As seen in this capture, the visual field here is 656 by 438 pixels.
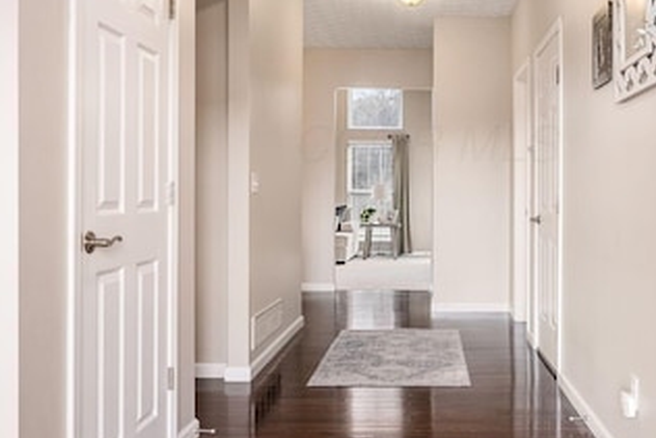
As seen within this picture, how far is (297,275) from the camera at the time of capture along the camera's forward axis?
540cm

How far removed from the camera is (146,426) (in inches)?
106

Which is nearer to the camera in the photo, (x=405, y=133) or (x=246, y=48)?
(x=246, y=48)

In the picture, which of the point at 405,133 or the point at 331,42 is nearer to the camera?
the point at 331,42

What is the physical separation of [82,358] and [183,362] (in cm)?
90

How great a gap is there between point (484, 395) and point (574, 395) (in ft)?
1.56

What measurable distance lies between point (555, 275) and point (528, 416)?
995mm

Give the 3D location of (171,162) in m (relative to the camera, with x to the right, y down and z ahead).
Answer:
(-0.60, -0.23, 2.79)

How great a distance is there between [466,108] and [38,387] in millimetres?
4699

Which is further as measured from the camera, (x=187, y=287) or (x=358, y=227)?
(x=358, y=227)

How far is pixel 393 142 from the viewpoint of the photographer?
38.3ft

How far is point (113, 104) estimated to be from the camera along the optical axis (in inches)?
91.1

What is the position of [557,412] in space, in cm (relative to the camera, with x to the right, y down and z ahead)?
(112, 93, 333)

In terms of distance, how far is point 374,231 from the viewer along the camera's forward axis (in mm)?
11521

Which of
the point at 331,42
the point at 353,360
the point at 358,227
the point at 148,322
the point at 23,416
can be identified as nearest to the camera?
the point at 23,416

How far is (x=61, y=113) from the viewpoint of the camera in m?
2.02

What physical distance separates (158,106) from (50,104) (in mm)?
742

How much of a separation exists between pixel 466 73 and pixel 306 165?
2.20m

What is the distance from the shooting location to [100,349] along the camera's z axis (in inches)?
91.3

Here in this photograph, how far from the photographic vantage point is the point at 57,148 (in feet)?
6.58

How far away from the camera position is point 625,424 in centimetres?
251

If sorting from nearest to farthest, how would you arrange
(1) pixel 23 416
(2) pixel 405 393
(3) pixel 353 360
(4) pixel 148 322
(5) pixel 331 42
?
(1) pixel 23 416
(4) pixel 148 322
(2) pixel 405 393
(3) pixel 353 360
(5) pixel 331 42

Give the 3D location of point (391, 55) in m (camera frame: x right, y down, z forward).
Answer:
(0.71, -1.82, 7.47)
